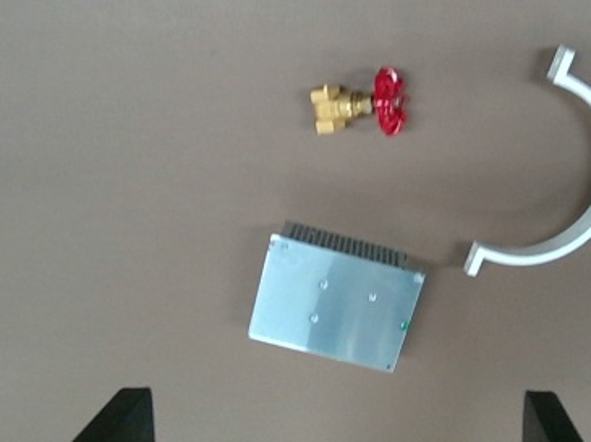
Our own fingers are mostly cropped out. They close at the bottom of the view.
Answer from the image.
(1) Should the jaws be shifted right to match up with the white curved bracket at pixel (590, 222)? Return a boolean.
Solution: True
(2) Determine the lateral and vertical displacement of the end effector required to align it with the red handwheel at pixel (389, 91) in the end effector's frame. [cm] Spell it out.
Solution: Right: two centimetres and up: eleven centimetres
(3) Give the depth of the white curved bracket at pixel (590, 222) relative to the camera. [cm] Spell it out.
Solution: Fifty-two centimetres
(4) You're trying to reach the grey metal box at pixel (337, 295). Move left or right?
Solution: Left
